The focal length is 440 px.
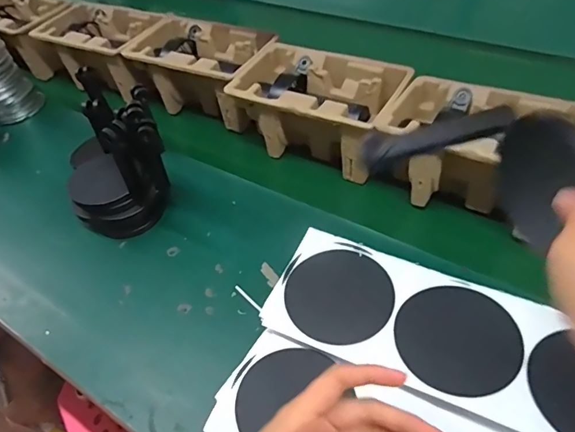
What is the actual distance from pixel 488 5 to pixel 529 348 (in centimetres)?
101.0

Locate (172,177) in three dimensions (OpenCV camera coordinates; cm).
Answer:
(-17.0, -5.5, 65.4)

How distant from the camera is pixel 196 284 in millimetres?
531

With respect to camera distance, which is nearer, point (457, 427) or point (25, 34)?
point (457, 427)

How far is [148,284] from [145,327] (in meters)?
0.065

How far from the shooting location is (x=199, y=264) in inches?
21.79

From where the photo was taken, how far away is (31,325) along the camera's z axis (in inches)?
20.27

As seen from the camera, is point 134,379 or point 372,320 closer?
point 372,320

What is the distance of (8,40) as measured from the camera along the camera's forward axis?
2.809 feet

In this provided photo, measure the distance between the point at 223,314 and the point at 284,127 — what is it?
0.938 ft

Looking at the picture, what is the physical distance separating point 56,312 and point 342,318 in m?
0.357

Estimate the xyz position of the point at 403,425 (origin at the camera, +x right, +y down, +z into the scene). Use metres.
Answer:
(0.070, 0.128, 0.265)

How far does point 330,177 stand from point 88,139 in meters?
0.405

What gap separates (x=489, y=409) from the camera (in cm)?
31.5

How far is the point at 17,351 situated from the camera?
95.6 cm

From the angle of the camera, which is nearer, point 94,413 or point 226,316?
point 226,316

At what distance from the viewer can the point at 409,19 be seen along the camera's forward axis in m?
1.198

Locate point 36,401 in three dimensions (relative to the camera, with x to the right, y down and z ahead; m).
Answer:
(-0.603, 0.444, 1.001)

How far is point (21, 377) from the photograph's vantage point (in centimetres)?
97.9

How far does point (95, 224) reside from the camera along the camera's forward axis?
0.588m

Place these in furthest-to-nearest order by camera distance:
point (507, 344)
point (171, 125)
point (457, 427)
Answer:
point (171, 125)
point (507, 344)
point (457, 427)

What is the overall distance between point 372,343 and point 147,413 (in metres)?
0.243

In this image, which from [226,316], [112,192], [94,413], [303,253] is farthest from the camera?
[94,413]
